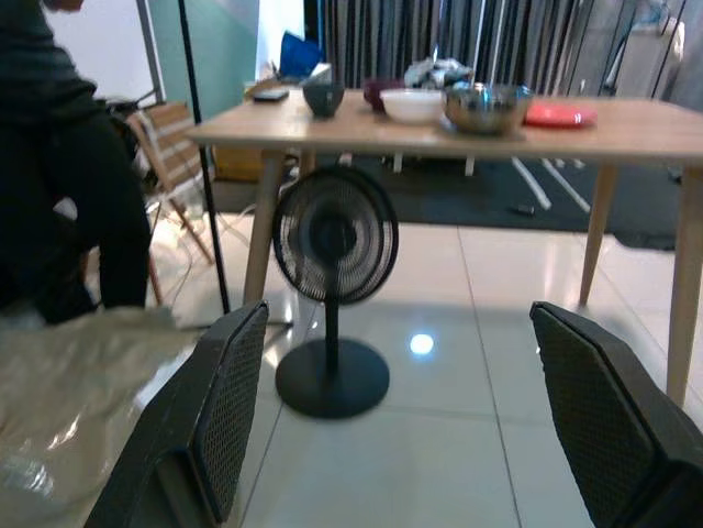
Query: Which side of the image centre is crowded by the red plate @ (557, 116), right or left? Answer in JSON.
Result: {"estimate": "right"}
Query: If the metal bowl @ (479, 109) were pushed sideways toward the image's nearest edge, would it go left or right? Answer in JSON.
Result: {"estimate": "right"}
